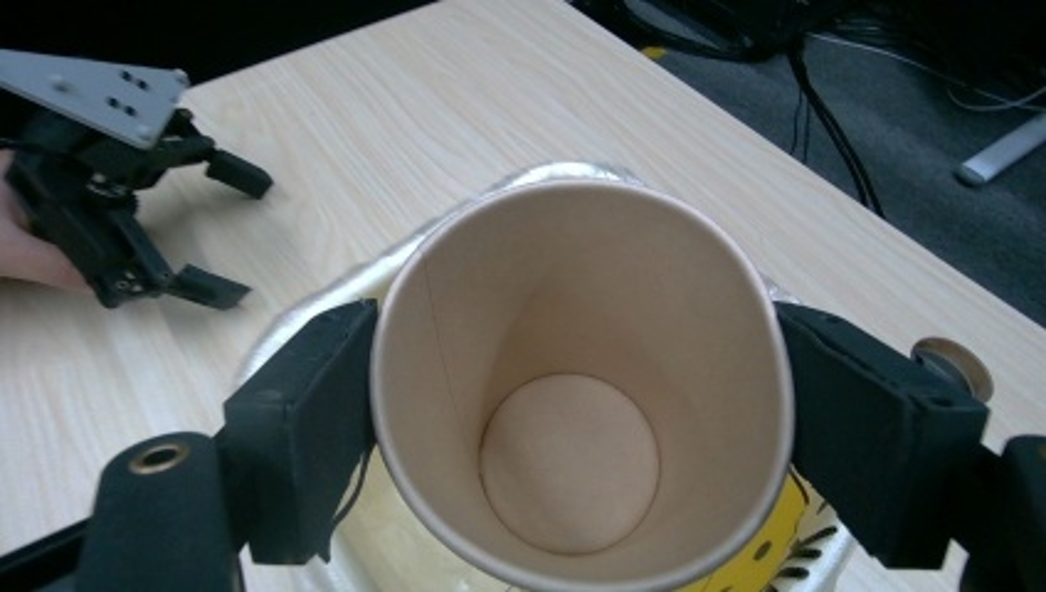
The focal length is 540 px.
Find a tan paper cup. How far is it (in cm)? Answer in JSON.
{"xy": [580, 381], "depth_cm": 16.2}
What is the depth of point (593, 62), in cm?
50.6
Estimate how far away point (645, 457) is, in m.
0.145
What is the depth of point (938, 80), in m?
1.559
